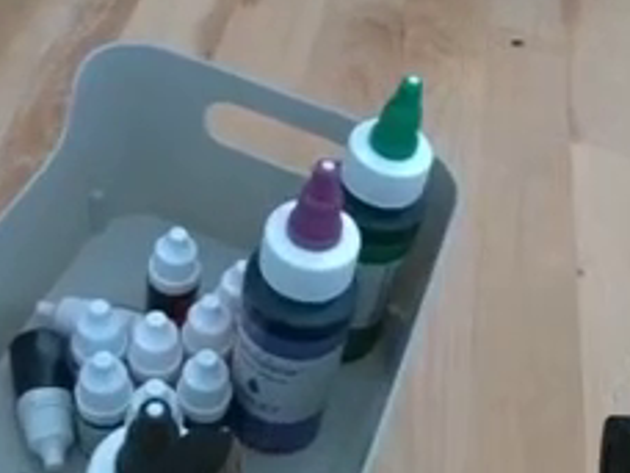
Check whether the width of the purple bottle seen at (299, 294) is under 0.01 m.
Answer:
nope
What distance separates the cap seen at (172, 253) from the green-tipped bottle seen at (385, 167)?
Answer:
0.08 m
